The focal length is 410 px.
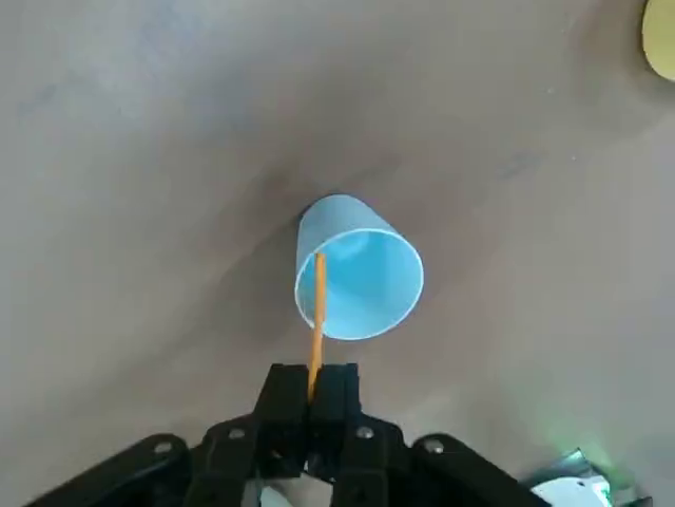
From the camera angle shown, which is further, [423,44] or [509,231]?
[509,231]

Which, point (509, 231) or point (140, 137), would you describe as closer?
point (140, 137)

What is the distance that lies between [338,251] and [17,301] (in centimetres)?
22.6

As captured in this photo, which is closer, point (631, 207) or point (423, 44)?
point (423, 44)

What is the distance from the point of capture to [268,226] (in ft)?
0.965

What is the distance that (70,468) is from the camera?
0.357 metres

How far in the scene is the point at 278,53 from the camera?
0.246 metres

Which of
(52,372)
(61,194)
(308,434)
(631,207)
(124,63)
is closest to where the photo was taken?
(308,434)

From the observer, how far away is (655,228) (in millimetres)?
376

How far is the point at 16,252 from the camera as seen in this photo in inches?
10.41

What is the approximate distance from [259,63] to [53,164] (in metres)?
0.140

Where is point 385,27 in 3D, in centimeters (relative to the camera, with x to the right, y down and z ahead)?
(2.8, -14.3, 25.2)

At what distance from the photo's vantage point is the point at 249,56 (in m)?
0.243

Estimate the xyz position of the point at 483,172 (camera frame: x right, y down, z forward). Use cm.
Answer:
(10.9, -6.5, 31.2)

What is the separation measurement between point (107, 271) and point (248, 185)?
0.384ft

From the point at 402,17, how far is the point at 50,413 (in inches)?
15.53

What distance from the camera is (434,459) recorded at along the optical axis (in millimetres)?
93

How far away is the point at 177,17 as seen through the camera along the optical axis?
227 mm

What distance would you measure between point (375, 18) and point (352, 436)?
9.55 inches

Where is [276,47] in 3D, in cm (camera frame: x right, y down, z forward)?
(-3.8, -12.7, 24.4)

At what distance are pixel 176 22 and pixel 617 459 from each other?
0.704 metres

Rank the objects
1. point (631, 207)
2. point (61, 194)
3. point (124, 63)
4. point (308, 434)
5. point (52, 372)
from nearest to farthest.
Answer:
point (308, 434) → point (124, 63) → point (61, 194) → point (52, 372) → point (631, 207)

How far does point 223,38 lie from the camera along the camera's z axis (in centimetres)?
23.6
